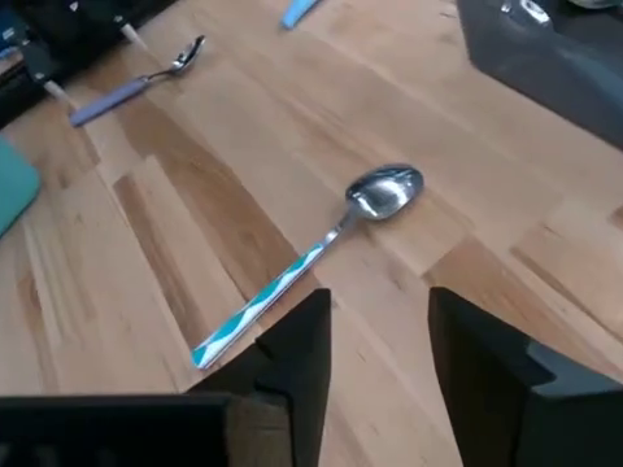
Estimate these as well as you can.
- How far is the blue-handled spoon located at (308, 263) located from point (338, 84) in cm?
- 15.9 cm
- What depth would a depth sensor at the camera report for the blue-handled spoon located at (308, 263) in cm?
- 25.6 cm
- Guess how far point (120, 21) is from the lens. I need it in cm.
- 49.2 cm
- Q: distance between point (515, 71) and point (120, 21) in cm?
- 43.9 cm
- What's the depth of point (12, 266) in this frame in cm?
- 37.0 cm
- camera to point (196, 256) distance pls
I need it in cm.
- 30.0 cm
